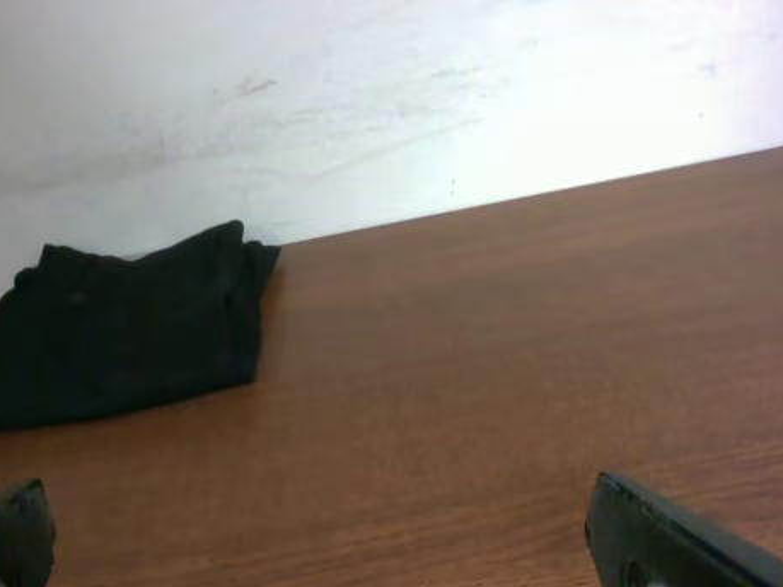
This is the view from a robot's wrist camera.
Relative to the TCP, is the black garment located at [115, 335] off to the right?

no

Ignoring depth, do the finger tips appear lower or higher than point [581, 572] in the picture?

higher

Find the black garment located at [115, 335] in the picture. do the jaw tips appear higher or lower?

lower

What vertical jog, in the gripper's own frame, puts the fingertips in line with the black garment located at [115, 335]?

down 16.1 cm

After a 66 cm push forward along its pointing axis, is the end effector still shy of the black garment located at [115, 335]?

no

